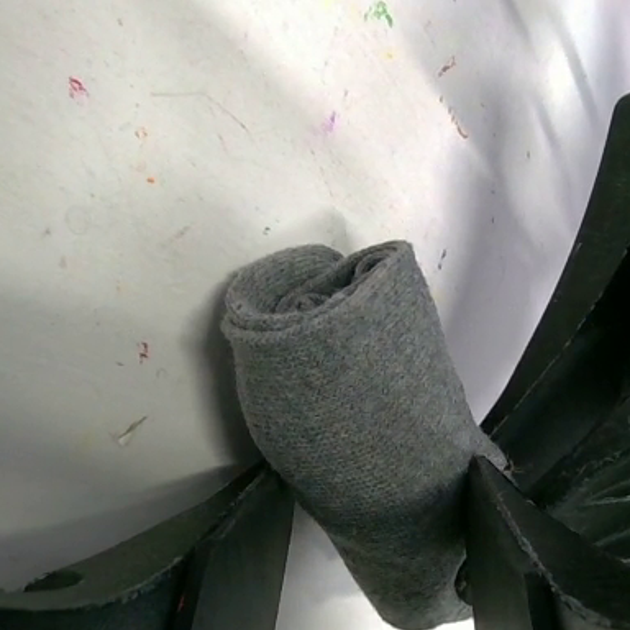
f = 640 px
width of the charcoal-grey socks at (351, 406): 1.6 inches
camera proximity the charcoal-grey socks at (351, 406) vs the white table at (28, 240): the white table
